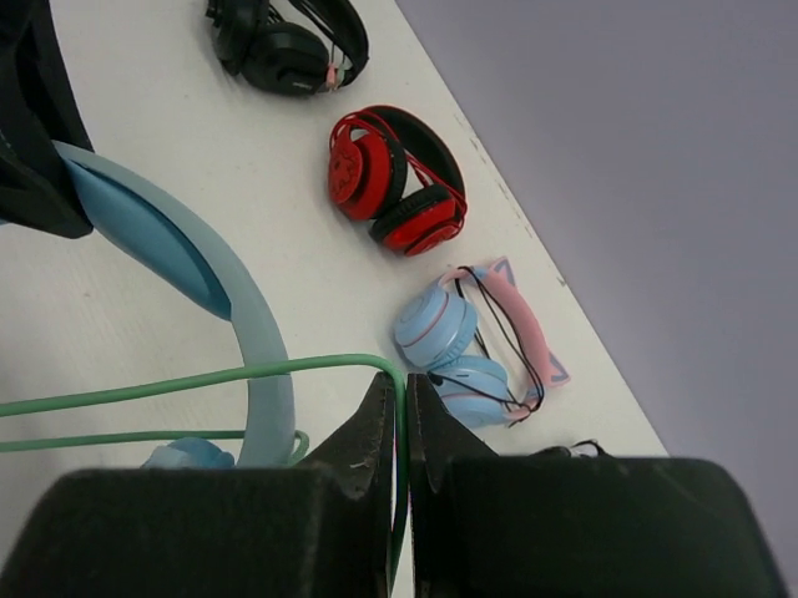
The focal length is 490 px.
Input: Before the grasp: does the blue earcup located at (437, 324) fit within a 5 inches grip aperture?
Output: Yes.
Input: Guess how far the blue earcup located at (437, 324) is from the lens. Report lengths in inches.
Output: About 17.8 inches.
